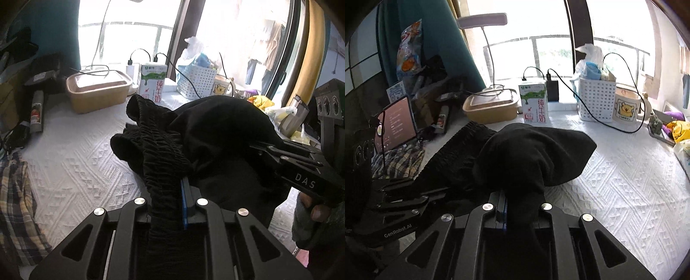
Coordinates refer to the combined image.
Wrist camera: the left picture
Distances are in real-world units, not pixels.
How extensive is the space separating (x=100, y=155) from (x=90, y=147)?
2.9cm

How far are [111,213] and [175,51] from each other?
513mm

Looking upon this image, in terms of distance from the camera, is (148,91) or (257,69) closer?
(148,91)

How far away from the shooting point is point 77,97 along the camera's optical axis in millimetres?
210

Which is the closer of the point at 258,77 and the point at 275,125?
the point at 275,125

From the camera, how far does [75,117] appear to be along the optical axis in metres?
0.234

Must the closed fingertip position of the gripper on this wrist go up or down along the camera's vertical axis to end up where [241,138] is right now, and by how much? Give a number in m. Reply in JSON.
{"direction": "up", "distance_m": 0.040}

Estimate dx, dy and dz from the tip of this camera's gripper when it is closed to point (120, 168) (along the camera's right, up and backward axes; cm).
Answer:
(-7.4, -0.3, -5.1)

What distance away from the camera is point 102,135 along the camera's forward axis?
21.9cm

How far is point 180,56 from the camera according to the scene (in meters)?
0.416

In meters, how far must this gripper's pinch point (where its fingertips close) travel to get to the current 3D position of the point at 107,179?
0.095

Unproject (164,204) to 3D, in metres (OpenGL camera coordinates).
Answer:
(-0.005, -0.042, -0.083)

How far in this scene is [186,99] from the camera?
39.9cm

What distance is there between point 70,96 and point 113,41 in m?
1.695

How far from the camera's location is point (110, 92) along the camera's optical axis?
0.261 metres

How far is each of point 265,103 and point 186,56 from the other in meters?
0.349

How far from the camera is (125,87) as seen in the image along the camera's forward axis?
0.276m

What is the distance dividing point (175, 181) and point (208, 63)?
14.14 inches

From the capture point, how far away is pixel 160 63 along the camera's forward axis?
28.7 cm

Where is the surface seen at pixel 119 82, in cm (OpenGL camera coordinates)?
(-12.3, 14.4, -27.8)

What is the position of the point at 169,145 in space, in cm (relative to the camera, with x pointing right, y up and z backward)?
(-0.2, -0.3, -11.6)

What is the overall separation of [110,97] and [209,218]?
11.81 inches

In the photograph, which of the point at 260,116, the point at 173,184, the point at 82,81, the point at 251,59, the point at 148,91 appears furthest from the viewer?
the point at 251,59

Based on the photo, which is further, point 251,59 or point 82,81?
point 251,59

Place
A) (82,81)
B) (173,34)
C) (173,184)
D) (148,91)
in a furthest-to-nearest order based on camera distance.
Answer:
(173,34) > (148,91) > (82,81) > (173,184)

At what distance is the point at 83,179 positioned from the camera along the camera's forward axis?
0.152 meters

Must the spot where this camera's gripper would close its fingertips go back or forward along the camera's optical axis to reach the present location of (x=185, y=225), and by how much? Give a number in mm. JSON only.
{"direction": "back", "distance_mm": 65}
